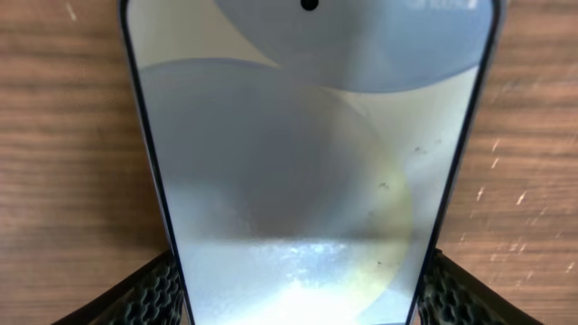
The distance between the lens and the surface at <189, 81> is 60 millimeters.
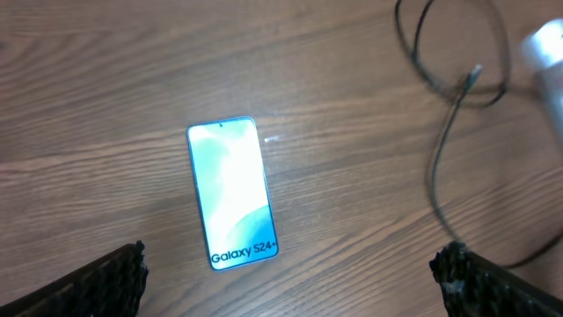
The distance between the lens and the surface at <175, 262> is 298 millimeters.
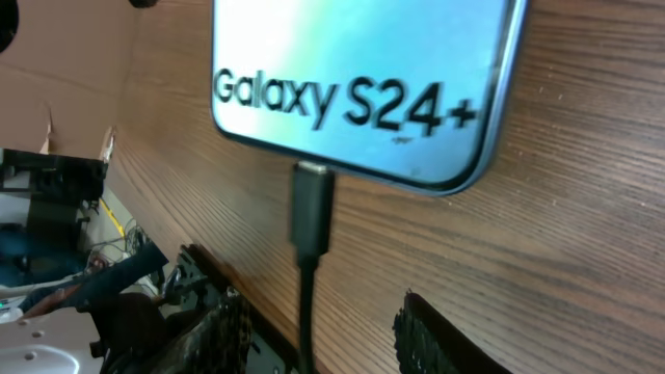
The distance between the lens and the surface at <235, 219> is 441 millimeters.
